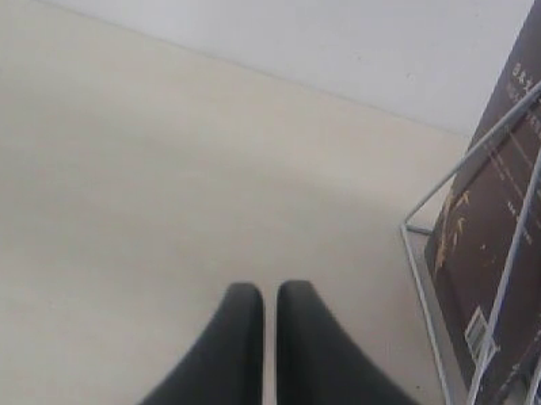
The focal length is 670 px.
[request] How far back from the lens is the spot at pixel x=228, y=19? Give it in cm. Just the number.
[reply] 66.4
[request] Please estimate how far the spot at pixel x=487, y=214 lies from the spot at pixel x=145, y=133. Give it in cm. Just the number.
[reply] 26.6
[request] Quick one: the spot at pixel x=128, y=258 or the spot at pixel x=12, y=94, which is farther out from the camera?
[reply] spot at pixel x=12, y=94
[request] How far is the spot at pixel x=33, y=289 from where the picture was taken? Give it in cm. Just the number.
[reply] 36.7
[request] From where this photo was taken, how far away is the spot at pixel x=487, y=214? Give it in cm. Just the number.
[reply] 41.5
